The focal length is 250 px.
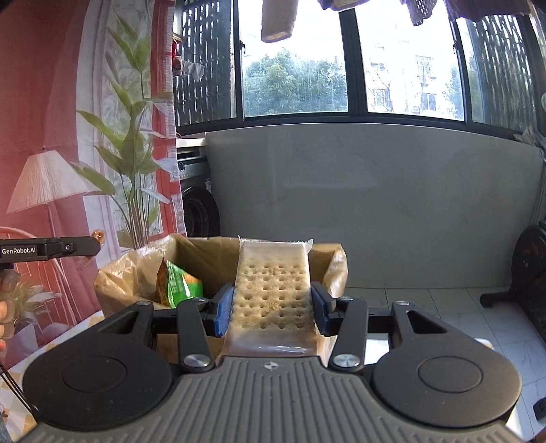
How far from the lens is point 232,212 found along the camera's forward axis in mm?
1566

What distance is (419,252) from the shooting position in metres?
1.32

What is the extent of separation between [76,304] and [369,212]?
1.38m

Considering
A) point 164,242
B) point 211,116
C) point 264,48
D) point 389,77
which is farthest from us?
point 211,116

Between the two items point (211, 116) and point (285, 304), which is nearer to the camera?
point (285, 304)

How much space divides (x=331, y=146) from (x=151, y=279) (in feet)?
3.86

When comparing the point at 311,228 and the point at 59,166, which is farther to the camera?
the point at 311,228

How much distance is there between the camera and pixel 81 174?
1.656ft

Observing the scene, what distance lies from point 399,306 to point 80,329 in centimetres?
66.7

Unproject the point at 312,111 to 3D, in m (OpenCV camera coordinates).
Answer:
(0.249, -0.684, 1.410)

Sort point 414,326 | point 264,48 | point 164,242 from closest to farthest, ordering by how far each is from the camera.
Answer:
point 414,326
point 164,242
point 264,48

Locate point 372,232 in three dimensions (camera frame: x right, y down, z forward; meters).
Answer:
(0.575, 0.040, 1.367)

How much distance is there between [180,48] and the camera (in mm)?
1526

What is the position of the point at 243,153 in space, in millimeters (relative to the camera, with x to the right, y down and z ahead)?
(-160, -416, 1444)

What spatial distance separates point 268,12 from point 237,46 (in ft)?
1.70

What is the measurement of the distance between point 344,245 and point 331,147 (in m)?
0.57

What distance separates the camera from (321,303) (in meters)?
0.10

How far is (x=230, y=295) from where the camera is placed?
117 mm

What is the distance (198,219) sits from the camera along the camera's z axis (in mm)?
1379

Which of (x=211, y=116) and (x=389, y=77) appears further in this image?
(x=211, y=116)

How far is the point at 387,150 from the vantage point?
1214mm

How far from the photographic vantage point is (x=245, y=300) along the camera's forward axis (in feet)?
0.39

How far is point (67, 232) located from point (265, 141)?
1135 mm
